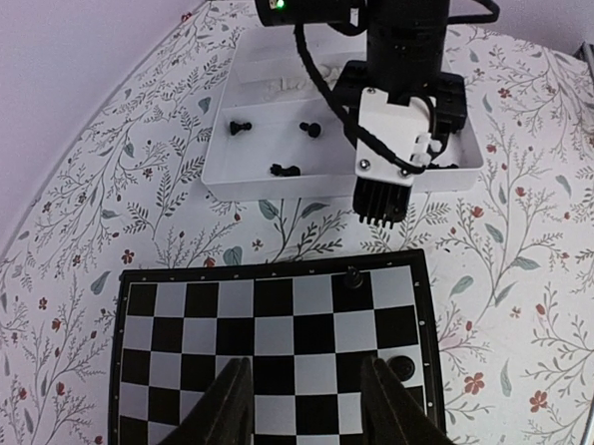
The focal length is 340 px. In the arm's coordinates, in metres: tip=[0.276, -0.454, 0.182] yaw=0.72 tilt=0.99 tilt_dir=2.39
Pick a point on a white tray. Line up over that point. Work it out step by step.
White tray: at (261, 146)
Where the gripper would land: (337, 379)
Gap right in the picture ~ -0.075 m
Gap up in the picture ~ 0.235 m
Picture right, in the arm's axes = (cos(yaw), sin(yaw)) = (cos(0.72), sin(0.72)) = (0.752, 0.659)
Picture up, in the arm's axes = (-sin(yaw), cos(yaw)) = (-0.659, 0.752)
Move = gap right * picture right + gap up * picture up = -0.075 * (0.752, 0.659) + 0.235 * (-0.659, 0.752) = (-0.211, 0.127) m
New position = tip + move = (0.276, -0.454) + (-0.211, 0.127) = (0.065, -0.327) m
Distance to move = sqrt((-0.211)**2 + 0.127**2) = 0.246 m
Lined up to begin with (within 0.02 m)? 0.246 >= 0.02, so no
